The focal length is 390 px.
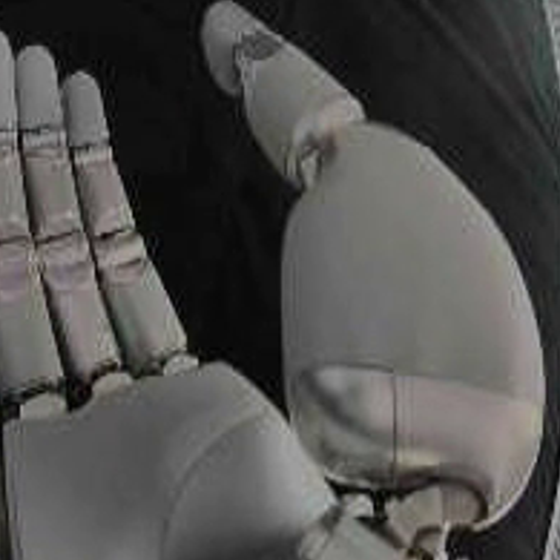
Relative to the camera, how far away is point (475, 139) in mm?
879

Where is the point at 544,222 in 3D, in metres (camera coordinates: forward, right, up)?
(1.035, 0.787, 0.086)

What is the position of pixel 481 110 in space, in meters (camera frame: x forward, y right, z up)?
(0.912, 0.536, 0.315)

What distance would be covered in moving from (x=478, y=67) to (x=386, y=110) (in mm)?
444

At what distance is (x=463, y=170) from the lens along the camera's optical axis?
2.712 ft

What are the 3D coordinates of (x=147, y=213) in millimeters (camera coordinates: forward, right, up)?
(470, -167, 64)

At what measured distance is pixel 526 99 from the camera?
108.4cm

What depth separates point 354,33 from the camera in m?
0.705

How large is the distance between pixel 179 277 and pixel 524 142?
1054mm

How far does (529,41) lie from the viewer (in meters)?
1.187

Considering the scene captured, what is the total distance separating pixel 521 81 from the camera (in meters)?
1.079

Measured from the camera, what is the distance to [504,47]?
1053 millimetres

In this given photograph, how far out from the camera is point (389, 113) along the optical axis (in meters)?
0.722

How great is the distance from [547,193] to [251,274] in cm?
102.6

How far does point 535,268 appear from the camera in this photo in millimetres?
973
